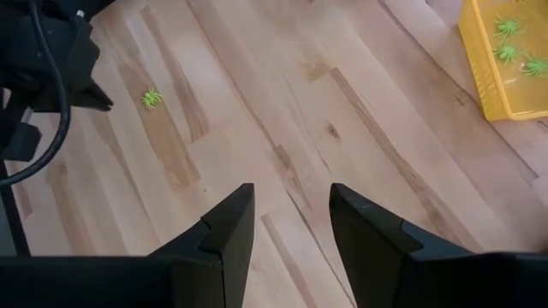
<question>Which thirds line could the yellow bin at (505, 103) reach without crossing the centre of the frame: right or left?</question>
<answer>right</answer>
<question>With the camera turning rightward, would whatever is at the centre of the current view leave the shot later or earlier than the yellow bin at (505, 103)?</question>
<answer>earlier</answer>
